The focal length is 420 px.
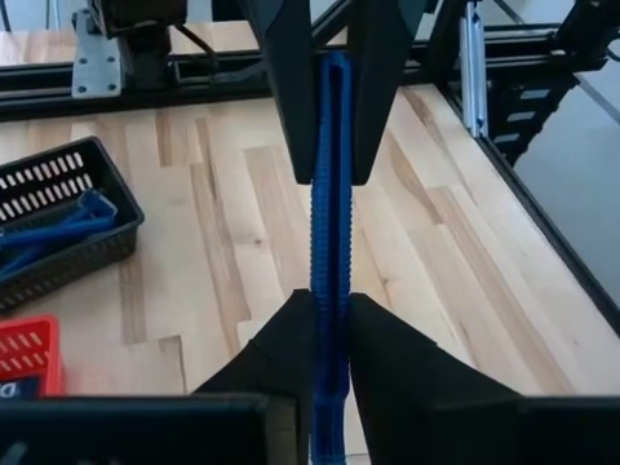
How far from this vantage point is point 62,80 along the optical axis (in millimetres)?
469

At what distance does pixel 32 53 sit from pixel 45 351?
41.1cm

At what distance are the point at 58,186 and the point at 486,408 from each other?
409 millimetres

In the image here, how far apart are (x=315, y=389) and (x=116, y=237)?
0.866 feet

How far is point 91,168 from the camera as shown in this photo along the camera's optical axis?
14.73 inches

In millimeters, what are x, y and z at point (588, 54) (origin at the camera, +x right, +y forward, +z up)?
(407, 626, 260)

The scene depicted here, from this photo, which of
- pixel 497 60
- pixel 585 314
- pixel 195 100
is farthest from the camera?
pixel 497 60

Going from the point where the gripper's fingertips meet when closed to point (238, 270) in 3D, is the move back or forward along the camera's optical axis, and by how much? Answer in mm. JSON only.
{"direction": "forward", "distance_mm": 251}

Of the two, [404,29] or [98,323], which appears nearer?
[404,29]

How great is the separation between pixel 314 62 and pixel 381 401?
7.6 cm

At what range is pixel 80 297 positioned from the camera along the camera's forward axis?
1.075ft

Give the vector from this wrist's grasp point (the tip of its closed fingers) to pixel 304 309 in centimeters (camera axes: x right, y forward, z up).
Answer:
(-0.7, -1.7, 0.3)

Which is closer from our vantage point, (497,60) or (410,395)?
(410,395)

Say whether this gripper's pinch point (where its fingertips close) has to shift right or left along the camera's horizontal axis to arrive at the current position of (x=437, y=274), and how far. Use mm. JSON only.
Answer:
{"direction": "right", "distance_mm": 110}

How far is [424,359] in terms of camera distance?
0.070 m

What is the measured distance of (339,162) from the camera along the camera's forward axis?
0.103 m

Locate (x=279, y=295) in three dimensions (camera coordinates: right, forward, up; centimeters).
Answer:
(-2.6, 35.3, -5.3)

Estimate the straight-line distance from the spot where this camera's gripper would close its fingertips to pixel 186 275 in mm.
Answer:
266

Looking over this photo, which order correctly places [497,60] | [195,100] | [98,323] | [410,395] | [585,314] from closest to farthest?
[410,395]
[98,323]
[585,314]
[195,100]
[497,60]

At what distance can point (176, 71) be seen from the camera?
1.552 ft

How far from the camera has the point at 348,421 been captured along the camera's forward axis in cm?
30.0

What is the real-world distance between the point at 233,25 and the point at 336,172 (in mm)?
570

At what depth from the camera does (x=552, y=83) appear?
25.08 inches

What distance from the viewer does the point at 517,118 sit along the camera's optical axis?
25.99 inches

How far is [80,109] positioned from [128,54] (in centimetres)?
8.2

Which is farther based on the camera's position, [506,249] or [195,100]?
[195,100]

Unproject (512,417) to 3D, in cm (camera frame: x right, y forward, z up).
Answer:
(1.9, 4.0, -1.7)
